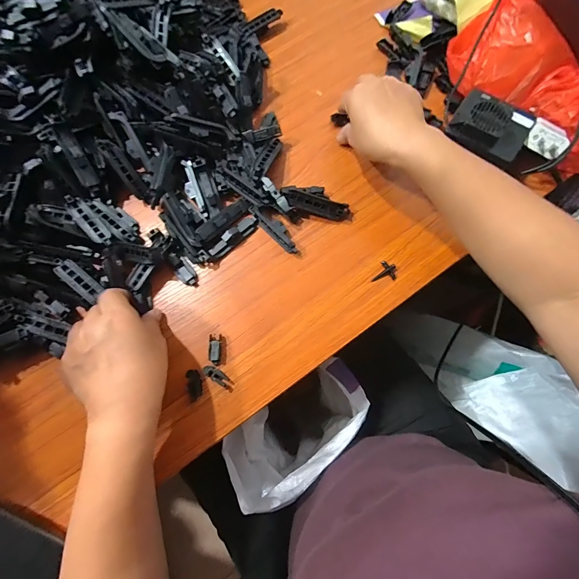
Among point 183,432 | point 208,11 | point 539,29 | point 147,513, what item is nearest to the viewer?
point 147,513

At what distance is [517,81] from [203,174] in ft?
1.200

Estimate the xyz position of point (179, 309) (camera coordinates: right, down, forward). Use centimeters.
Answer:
(-11.7, 2.1, 33.5)

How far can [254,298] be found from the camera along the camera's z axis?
0.337 metres

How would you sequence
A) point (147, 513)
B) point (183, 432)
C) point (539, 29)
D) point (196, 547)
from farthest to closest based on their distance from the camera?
point (196, 547) > point (539, 29) > point (183, 432) > point (147, 513)

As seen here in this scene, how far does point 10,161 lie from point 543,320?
531mm

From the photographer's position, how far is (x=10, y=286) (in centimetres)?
32.5

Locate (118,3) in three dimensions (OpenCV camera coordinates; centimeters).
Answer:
(-17.7, -29.6, 32.6)

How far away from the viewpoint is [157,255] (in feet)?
1.052

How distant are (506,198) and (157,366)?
1.048 feet

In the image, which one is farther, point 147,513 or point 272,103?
point 272,103

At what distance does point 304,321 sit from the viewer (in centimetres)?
32.9

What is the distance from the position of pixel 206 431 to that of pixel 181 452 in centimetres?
2.7

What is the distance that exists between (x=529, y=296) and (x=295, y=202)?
0.239 m

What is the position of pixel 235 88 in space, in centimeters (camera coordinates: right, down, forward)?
(-6.3, -23.3, 36.6)

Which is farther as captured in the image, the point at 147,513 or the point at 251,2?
the point at 251,2

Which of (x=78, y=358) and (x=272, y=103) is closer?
(x=78, y=358)

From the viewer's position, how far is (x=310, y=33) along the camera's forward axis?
0.444m

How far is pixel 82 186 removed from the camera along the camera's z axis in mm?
346

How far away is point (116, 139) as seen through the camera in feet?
1.147

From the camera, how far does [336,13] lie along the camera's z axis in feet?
1.493

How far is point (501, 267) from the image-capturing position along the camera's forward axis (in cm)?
28.3

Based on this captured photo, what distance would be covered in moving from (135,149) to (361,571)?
42.2 centimetres
